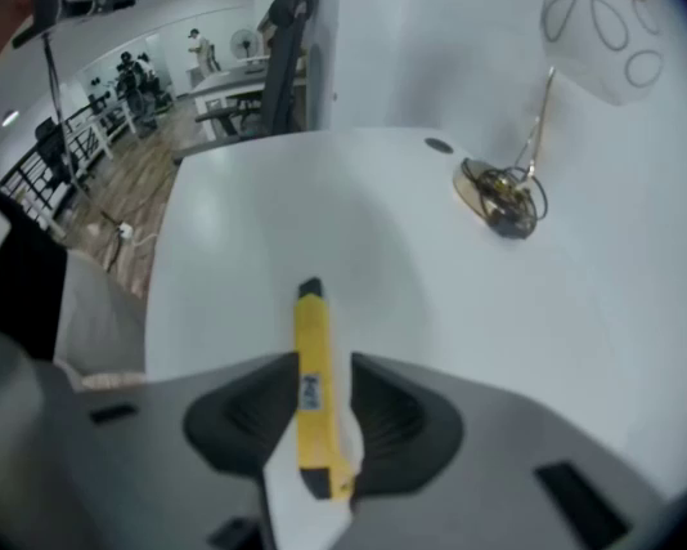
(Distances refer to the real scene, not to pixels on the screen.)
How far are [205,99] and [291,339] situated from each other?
1438 mm

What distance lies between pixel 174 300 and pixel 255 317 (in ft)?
0.288

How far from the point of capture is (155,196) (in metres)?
1.413

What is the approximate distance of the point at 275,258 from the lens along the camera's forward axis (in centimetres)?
18.2

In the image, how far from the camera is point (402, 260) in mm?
198

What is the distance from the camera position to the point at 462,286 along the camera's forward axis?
0.630 ft

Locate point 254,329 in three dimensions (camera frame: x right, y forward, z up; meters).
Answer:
(-0.073, 0.148, -0.046)

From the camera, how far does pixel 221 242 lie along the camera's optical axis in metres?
0.183

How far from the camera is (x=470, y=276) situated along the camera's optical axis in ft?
0.655

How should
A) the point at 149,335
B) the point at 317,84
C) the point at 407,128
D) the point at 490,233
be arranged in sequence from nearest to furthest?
the point at 149,335 → the point at 490,233 → the point at 407,128 → the point at 317,84

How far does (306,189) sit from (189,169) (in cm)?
22.2

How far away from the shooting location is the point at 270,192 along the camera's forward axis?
227 mm

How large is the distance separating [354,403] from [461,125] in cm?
57.3

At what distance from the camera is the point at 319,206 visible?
0.222m

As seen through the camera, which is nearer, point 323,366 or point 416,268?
point 323,366

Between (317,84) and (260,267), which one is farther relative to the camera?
(317,84)

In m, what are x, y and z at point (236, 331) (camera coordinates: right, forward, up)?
(-0.089, 0.145, -0.049)
